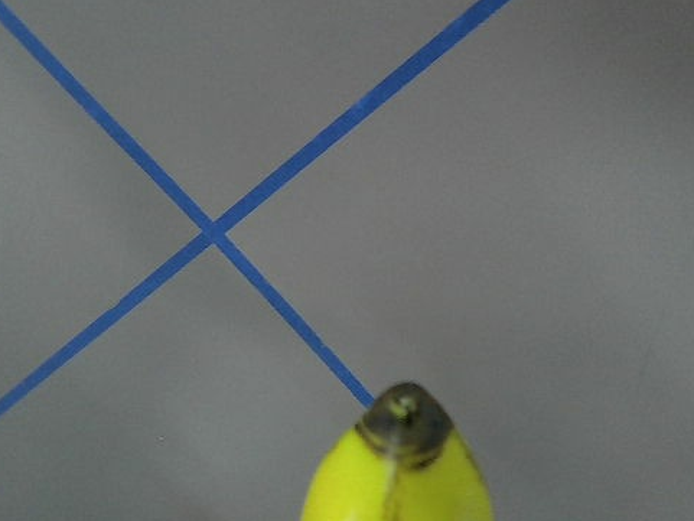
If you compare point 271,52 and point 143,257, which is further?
point 143,257

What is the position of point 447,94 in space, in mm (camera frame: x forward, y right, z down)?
(362, 55, -90)

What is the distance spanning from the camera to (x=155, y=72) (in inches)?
14.92

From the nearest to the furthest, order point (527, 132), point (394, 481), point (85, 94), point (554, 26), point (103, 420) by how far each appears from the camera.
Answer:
point (394, 481) → point (554, 26) → point (527, 132) → point (85, 94) → point (103, 420)

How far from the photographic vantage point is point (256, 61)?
368 millimetres

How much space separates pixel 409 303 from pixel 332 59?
155 mm

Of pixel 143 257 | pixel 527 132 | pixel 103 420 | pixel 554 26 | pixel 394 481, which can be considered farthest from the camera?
pixel 103 420

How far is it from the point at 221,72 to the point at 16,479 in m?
0.38

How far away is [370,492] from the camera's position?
14.5 cm

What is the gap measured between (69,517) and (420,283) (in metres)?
0.36

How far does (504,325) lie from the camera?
416mm

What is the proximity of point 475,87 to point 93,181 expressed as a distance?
239 millimetres

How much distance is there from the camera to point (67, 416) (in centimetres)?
50.0

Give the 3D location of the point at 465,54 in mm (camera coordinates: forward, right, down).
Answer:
(352, 63, -109)

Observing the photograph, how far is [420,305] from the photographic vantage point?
418 millimetres

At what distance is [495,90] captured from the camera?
1.174 feet

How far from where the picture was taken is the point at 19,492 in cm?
54.4

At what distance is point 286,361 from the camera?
451 millimetres

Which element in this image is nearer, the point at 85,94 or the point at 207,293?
the point at 85,94

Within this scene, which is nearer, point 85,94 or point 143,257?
point 85,94

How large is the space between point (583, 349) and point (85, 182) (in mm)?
327

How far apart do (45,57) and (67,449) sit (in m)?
0.30

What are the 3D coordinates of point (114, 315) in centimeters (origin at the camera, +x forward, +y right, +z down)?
(45.5, -16.0, 3.8)
